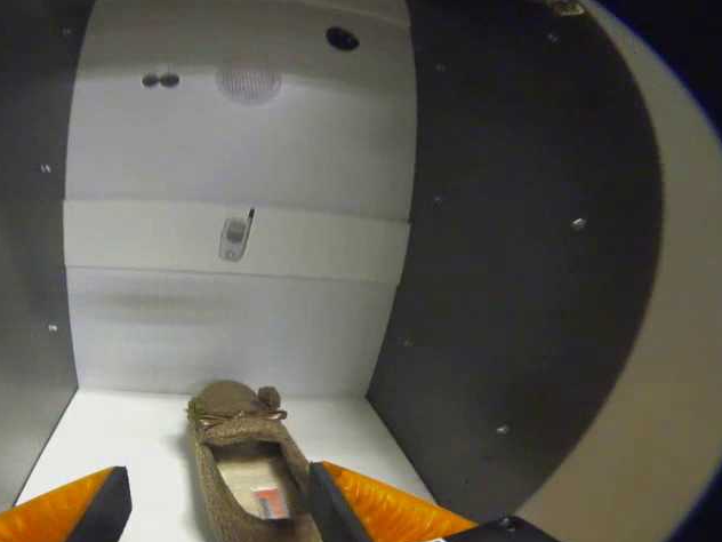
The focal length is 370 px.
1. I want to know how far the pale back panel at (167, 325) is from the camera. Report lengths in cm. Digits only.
32.1
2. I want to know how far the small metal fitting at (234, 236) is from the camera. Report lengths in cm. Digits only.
32.6
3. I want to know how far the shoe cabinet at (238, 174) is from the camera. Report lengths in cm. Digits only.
31.8
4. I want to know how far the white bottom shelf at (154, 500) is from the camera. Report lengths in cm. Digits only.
18.9
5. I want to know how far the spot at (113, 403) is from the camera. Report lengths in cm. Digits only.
29.1
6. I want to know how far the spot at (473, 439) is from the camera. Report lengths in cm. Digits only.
25.4
